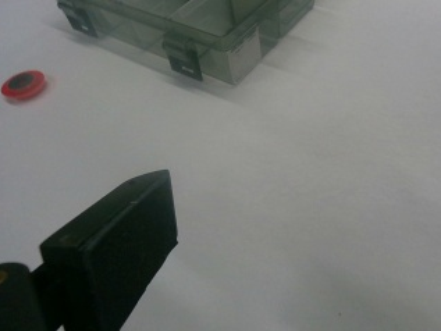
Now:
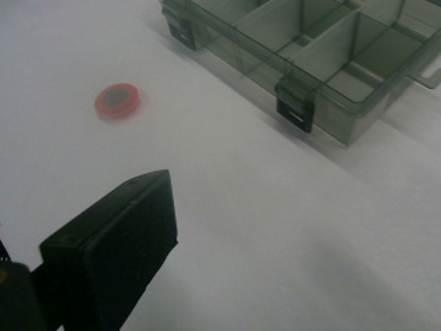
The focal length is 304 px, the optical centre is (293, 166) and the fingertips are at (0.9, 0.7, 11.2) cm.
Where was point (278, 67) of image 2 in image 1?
[160, 26]
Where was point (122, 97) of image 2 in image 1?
[29, 81]
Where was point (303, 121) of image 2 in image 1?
[194, 72]
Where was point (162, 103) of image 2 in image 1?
[69, 82]
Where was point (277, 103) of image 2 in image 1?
[170, 62]
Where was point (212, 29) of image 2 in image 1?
[103, 11]
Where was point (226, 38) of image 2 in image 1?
[116, 14]
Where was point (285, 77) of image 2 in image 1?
[167, 33]
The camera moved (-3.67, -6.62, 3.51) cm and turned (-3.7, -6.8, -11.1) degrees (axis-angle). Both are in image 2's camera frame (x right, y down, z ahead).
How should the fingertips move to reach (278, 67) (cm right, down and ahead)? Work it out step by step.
Same point in image 1: (160, 26)
Lens distortion: small
Corrected for the turn = (160, 26) rotated by (3.7, 6.8, 11.1) degrees = (228, -12)
Disparity in y = -12 - 67 = -79 px
Pixels from centre = -12 - 166 = -178 px
Depth = (focal length * move down - pixels from centre * move ahead) / disparity = (304 * (-6.62) - (-178) * 3.51) / (-79) = (-2012.48 - (-624.78)) / (-79) = -1387.7 / (-79) = 17.6 cm
Right of the camera = (x - centre x) * depth / focal length = (278 - 293) * 17.6 / 304 = -0.9 cm
Down from the camera = (y - centre y) * depth / focal length = (67 - 166) * 17.6 / 304 = -5.7 cm
From the fingertips = (right, down, depth) - fingertips = (-0.9, -5.7, 17.6) - (0.9, 0.7, 11.2) = (-1.8, -6.4, 6.4) cm
If I closed now, would that point be between the fingertips? no
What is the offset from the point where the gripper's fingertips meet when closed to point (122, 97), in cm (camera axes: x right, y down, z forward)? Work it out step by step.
Same point in image 1: (29, 81)
Lens distortion: small
Corrected for the turn = (29, 81) rotated by (3.7, 6.8, 11.1) degrees = (102, 25)
Disparity in y = 25 - 97 = -72 px
Pixels from centre = 25 - 166 = -141 px
Depth = (focal length * move down - pixels from centre * move ahead) / disparity = (304 * (-6.62) - (-141) * 3.51) / (-72) = (-2012.48 - (-494.91)) / (-72) = -1517.57 / (-72) = 21.1 cm
Right of the camera = (x - centre x) * depth / focal length = (122 - 293) * 21.1 / 304 = -11.9 cm
Down from the camera = (y - centre y) * depth / focal length = (97 - 166) * 21.1 / 304 = -4.8 cm
From the fingertips = (right, down, depth) - fingertips = (-11.9, -4.8, 21.1) - (0.9, 0.7, 11.2) = (-12.8, -5.5, 9.9) cm
If I closed now, would that point be between the fingertips? no
